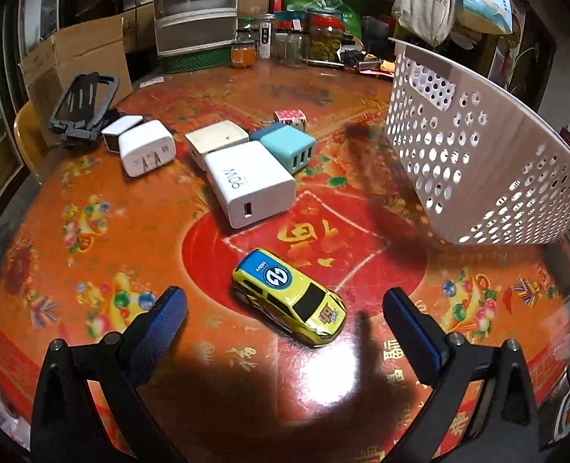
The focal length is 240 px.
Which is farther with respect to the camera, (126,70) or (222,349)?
(126,70)

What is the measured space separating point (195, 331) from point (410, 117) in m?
0.23

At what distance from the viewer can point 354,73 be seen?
507mm

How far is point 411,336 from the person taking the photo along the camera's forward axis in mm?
78

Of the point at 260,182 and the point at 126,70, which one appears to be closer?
the point at 260,182

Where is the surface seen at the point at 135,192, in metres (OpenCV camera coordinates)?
(-0.140, -0.035, 0.186)

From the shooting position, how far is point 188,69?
0.47m

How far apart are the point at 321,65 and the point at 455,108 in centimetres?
55.7

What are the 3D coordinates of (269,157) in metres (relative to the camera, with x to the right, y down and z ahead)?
(-0.011, -0.054, 0.165)

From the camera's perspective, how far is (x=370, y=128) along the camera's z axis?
285 millimetres

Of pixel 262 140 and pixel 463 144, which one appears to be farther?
pixel 262 140

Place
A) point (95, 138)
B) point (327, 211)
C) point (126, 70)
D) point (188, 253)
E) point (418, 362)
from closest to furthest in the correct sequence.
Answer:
point (418, 362), point (188, 253), point (327, 211), point (95, 138), point (126, 70)

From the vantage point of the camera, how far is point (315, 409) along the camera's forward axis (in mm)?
96

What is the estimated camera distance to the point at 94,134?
21.8cm

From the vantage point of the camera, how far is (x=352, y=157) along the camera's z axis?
0.23 meters

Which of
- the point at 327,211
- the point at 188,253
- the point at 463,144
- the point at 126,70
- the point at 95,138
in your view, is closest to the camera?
the point at 463,144

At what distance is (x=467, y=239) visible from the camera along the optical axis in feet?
0.44

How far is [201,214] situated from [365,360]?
0.15 metres

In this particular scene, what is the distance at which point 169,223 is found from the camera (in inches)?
6.57

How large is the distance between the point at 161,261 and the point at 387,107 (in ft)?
1.37

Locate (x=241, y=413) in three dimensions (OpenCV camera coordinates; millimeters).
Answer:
(-22, 95, 93)

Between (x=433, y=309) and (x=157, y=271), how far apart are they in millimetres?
189

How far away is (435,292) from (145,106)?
1.601 ft
